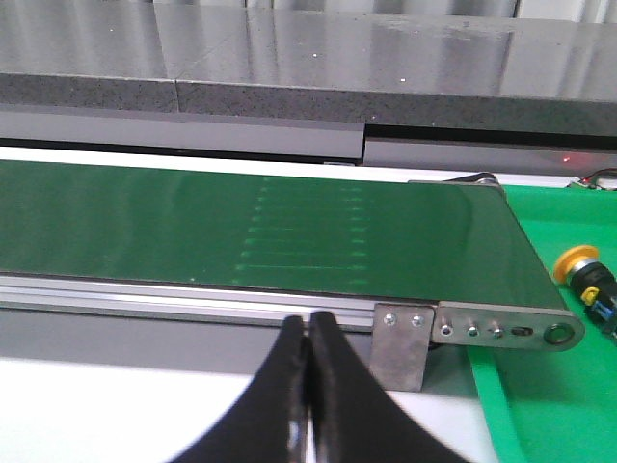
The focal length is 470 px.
How much is the width of the metal bracket?
=> 34 mm.
I want to know how far the metal bracket is from the camera.
=> 280 mm.
distance the green tray at pixel (541, 404) and the button at pixel (580, 263)
=> 131 mm.
Range to the button?
=> 369 mm.
From the camera, how far is the green conveyor belt?
=> 326 mm.
